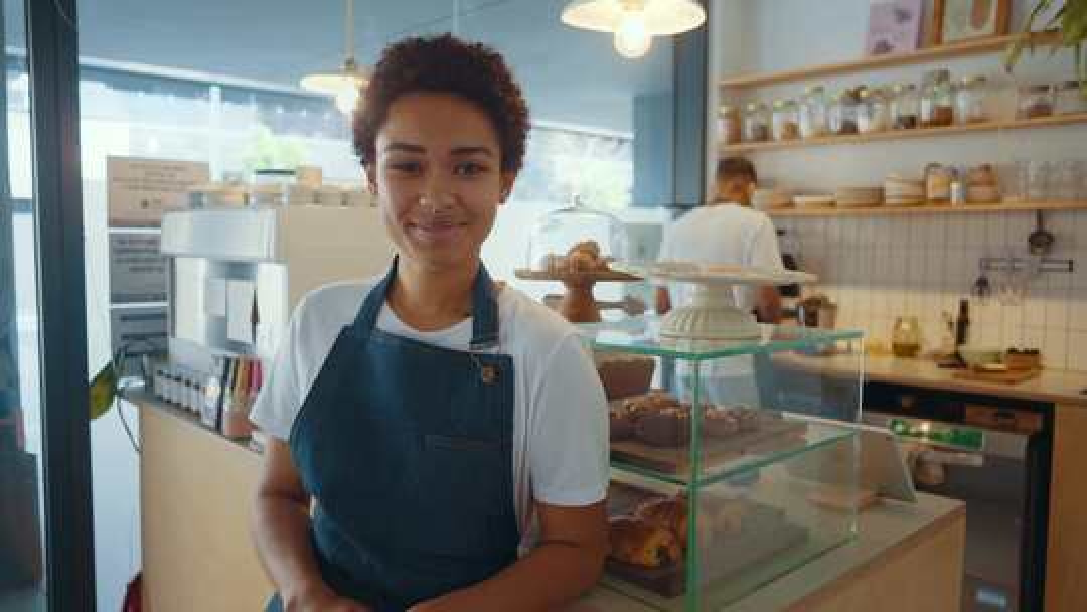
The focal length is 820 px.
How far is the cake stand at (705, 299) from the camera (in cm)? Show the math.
Edges: (614, 267), (817, 277)
Physical size ≈ 31.2 cm
Apparent size = √((817 − 614)² + (277 − 267)²) = 203 px
Distance from the camera = focal length × physical size / apparent size = 820 × 31.2 / 203 = 126.0 cm
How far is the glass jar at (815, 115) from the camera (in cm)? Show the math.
Edges: (813, 86), (813, 137)
Physical size ≈ 23.4 cm
Apparent size = 137 − 86 = 51 px
Distance from the camera = focal length × physical size / apparent size = 820 × 23.4 / 51 = 376.2 cm
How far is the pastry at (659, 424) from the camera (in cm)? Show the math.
Edges: (635, 426), (690, 426)
Physical size ≈ 7.7 cm
Apparent size = 690 − 635 = 55 px
Distance from the camera = focal length × physical size / apparent size = 820 × 7.7 / 55 = 114.8 cm
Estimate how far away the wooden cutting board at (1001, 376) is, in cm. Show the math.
Edges: (952, 374), (1038, 376)
Physical size ≈ 31.0 cm
Apparent size = √((1038 − 952)² + (376 − 374)²) = 86 px
Distance from the camera = focal length × physical size / apparent size = 820 × 31.0 / 86 = 295.6 cm
